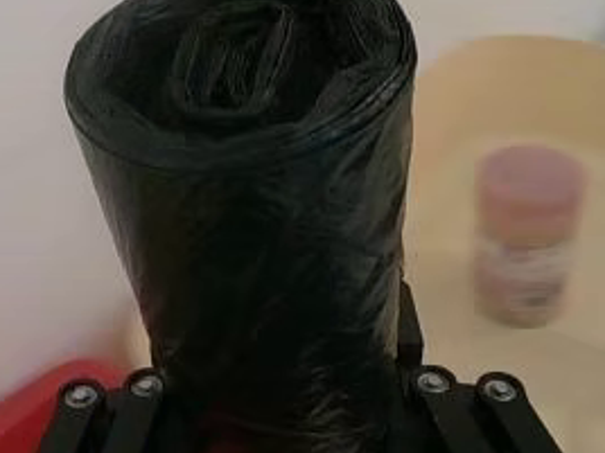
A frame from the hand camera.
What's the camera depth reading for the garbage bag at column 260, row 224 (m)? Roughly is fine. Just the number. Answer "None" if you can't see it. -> 0.11
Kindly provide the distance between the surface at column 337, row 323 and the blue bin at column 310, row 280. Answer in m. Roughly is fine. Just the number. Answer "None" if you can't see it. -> None
